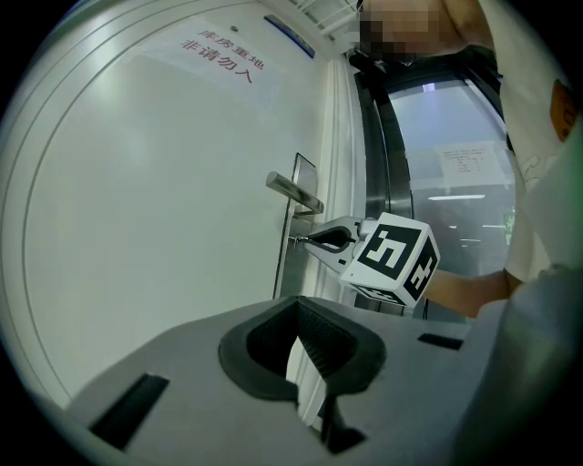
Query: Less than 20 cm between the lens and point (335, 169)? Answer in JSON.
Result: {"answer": false}
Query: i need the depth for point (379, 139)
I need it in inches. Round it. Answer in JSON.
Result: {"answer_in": 23}
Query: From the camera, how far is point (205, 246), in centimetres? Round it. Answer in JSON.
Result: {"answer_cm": 18}
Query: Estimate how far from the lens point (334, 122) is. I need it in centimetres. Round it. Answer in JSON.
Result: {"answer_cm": 37}
